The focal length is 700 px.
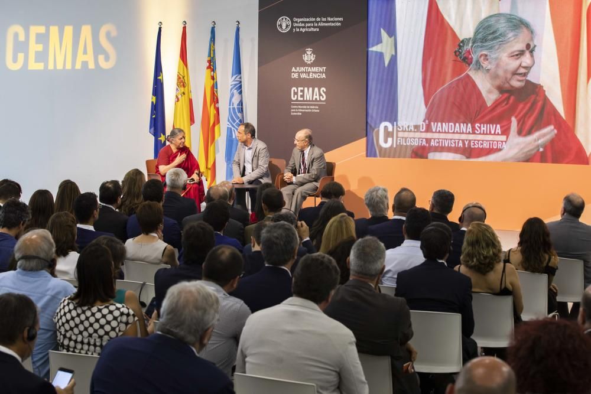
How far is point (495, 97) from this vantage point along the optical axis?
8.67 m

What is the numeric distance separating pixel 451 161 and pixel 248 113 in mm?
2838

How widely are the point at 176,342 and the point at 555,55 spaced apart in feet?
24.3

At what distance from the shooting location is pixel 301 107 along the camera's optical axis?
9.47 meters

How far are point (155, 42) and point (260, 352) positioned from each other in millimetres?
8344

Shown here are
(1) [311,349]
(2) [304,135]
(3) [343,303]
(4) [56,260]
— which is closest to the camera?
(1) [311,349]

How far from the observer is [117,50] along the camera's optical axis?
1031 cm

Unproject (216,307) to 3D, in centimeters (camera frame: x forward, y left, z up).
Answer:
(232, 26, -36)

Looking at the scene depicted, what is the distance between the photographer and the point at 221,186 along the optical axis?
6090 millimetres

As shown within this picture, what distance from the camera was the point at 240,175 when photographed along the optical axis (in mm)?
9023

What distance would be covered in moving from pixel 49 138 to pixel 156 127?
6.84 feet

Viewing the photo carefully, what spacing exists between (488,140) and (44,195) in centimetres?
559

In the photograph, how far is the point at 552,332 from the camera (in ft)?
5.61

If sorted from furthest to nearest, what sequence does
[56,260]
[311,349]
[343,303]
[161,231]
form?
1. [161,231]
2. [56,260]
3. [343,303]
4. [311,349]

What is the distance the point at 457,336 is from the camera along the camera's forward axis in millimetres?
3527

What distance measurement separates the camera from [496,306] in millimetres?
3998

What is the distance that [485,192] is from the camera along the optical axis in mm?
8898

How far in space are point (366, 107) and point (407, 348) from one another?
20.5 feet

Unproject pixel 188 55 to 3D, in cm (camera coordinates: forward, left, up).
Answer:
(1002, 152, 201)

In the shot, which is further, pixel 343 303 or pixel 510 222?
pixel 510 222

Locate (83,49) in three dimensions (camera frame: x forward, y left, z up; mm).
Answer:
(10398, 3127, 2181)

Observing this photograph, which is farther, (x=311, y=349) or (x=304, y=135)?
(x=304, y=135)

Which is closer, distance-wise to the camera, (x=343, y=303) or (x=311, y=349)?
(x=311, y=349)
